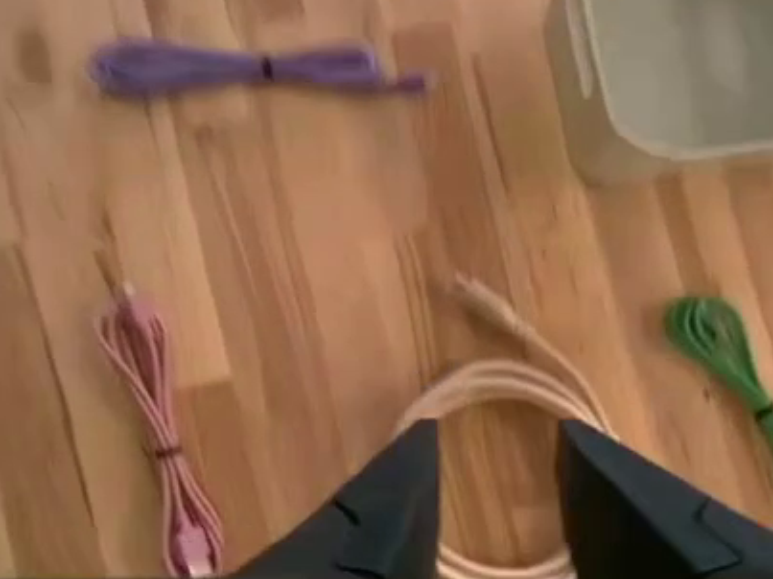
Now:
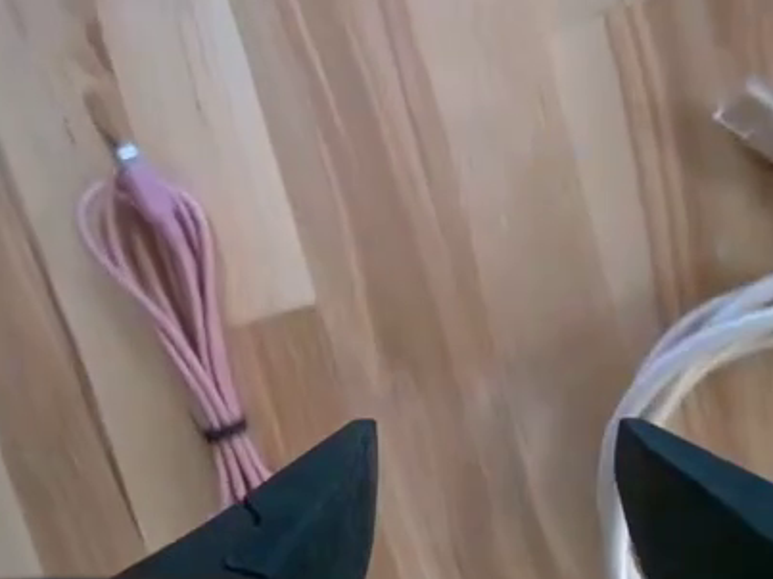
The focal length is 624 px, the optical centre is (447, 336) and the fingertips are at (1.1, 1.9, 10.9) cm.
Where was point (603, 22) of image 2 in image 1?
[392, 240]
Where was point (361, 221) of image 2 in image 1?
[261, 333]
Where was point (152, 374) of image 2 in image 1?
[118, 421]
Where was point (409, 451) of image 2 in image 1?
[281, 464]
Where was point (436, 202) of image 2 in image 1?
[304, 323]
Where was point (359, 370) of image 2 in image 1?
[253, 417]
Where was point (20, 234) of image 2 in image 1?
[38, 332]
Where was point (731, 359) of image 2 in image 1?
[456, 407]
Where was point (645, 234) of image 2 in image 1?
[413, 345]
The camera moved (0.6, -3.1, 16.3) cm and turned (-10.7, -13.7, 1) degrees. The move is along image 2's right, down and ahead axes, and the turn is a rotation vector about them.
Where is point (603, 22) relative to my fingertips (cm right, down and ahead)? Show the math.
Match in image 1: (392, 240)
Lens distortion: small
Without the rotation = (392, 240) rotated by (10.7, 13.7, -1) degrees = (541, 114)
Disparity in y = 114 - 22 = 92 px
Pixels from centre = 114 - 336 = -222 px
Depth = (focal length · move down - pixels from centre · move ahead) / disparity = (624 · (-3.1) - (-222) · 16.3) / 92 = (-1934.4 - (-3618.6)) / 92 = 1684.2 / 92 = 18.3 cm
Right of the camera = (x - centre x) · depth / focal length = (603 - 447) · 18.3 / 624 = 4.6 cm
Down from the camera = (y - centre y) · depth / focal length = (22 - 336) · 18.3 / 624 = -9.2 cm
Offset = (right, down, depth) - fingertips = (4.6, -9.2, 18.3) - (1.1, 1.9, 10.9) = (3.5, -11.1, 7.4) cm
Is that point where the fingertips would close? no
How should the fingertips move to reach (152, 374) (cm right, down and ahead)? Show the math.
Match in image 1: (118, 421)
Lens distortion: small
Without the rotation = (118, 421) rotated by (10.7, 13.7, -1) degrees = (293, 305)
Disparity in x = 293 - 152 = 141 px
Pixels from centre = 293 - 447 = -154 px
Depth = (focal length · move right - pixels from centre · move ahead) / disparity = (624 · 0.6 - (-154) · 16.3) / 141 = (374.4 - (-2510.2)) / 141 = 2884.6 / 141 = 20.5 cm
Right of the camera = (x - centre x) · depth / focal length = (152 - 447) · 20.5 / 624 = -9.7 cm
Down from the camera = (y - centre y) · depth / focal length = (374 - 336) · 20.5 / 624 = 1.2 cm
Offset = (right, down, depth) - fingertips = (-9.7, 1.2, 20.5) - (1.1, 1.9, 10.9) = (-10.8, -0.7, 9.6) cm
Is that point where the fingertips would close? no
